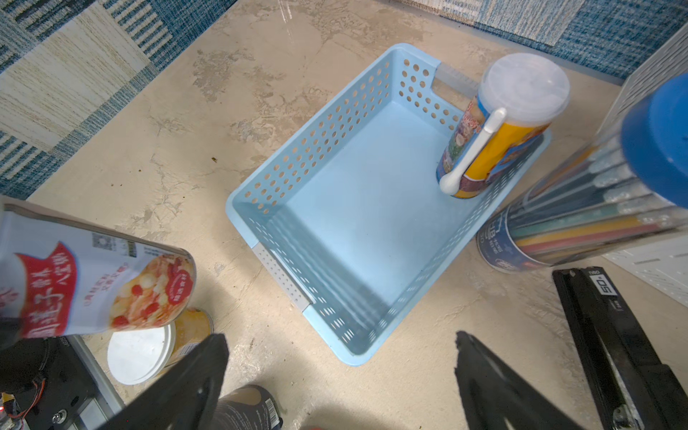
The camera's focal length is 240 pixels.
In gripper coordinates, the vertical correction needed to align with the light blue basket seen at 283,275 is 0.067 m down.
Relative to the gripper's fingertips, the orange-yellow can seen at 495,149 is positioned 0.143 m to the right, 0.037 m up and 0.166 m forward.
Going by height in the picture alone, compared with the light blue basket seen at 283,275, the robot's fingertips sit lower.
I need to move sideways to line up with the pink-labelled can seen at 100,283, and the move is 0.141 m to the left.
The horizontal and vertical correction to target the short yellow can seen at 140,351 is 0.198 m to the left and 0.132 m down.
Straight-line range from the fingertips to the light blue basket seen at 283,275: 0.151 m.
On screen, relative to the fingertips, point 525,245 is higher.
